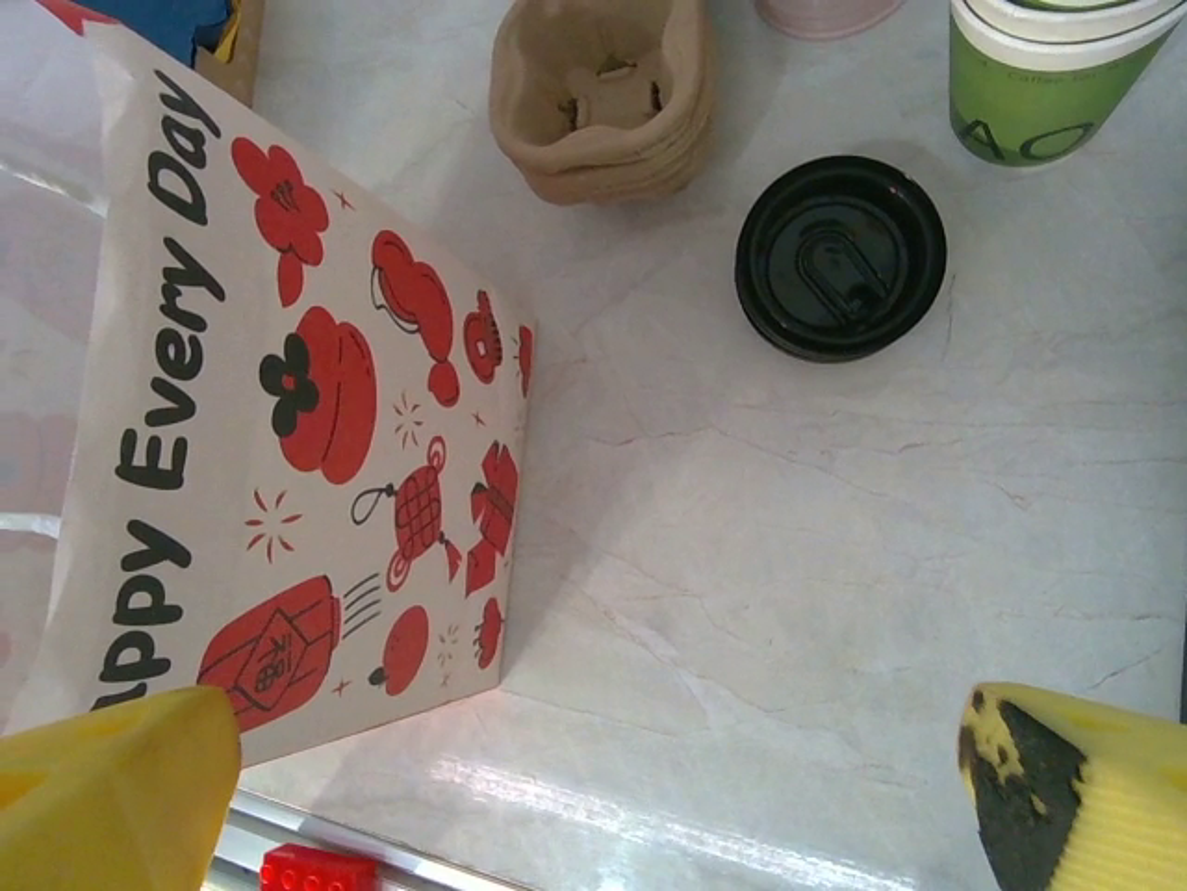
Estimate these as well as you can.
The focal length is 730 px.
With respect to the black lid, the brown cup carrier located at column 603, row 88 is positioned to the left in the frame.
The black lid lies, in relation to the light-green cup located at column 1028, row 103, on the left side of it in the image.
The brown cup carrier is the target; the vertical direction the black lid needs to travel in the image is up.
